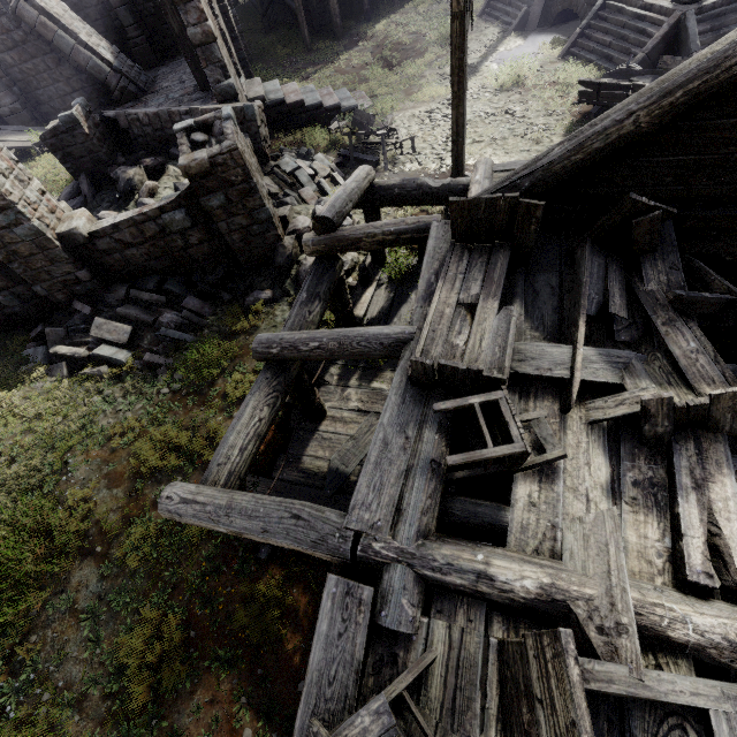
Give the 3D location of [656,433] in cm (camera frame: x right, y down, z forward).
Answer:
(243, 55, 310)

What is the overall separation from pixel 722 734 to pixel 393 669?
192 centimetres

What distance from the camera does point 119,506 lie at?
6.88m

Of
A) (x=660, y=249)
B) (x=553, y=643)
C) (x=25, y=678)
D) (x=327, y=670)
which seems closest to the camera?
(x=553, y=643)

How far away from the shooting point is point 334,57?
70.3 ft

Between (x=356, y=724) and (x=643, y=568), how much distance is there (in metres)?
2.28

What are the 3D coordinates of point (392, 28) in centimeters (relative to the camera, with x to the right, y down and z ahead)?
(136, -1967, 2130)

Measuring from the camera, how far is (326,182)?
42.1 feet

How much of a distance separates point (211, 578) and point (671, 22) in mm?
20138

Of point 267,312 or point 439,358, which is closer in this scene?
point 439,358

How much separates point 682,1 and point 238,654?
21572 mm

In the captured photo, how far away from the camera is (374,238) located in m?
5.80

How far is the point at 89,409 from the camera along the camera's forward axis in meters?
8.10

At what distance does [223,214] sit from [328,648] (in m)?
8.91

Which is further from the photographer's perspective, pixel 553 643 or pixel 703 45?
pixel 703 45

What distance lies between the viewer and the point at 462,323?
4027mm

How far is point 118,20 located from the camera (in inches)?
747

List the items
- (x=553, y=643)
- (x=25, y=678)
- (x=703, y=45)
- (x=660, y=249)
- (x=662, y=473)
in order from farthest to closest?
(x=703, y=45)
(x=25, y=678)
(x=660, y=249)
(x=662, y=473)
(x=553, y=643)

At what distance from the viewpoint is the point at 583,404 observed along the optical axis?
356 cm

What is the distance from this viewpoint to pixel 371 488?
325cm

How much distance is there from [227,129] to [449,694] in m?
9.78

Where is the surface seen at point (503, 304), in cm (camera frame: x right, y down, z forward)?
(161, -76, 438)

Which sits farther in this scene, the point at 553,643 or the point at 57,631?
the point at 57,631
